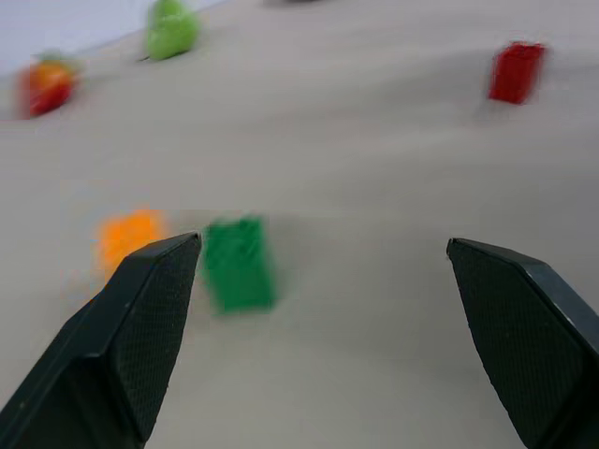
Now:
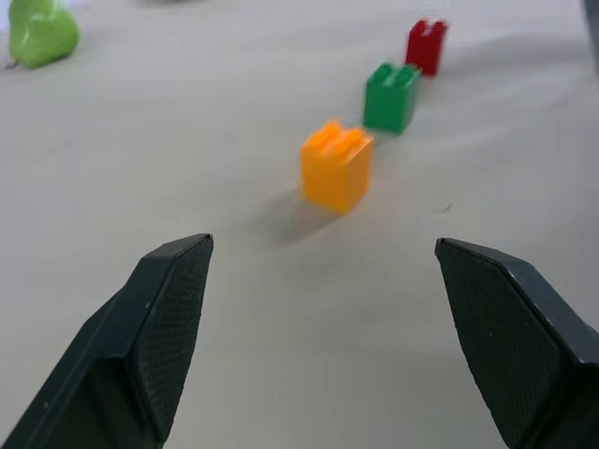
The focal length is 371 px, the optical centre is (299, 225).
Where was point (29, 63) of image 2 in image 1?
[157, 55]
